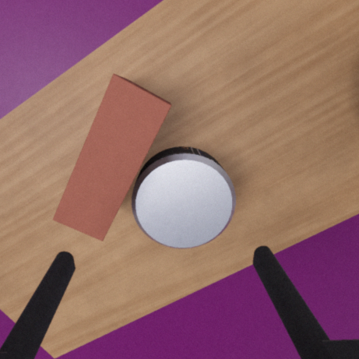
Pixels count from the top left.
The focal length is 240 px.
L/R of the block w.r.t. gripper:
Left.
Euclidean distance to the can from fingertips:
0.063 m.
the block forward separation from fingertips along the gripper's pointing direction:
0.043 m.
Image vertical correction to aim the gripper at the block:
Up.
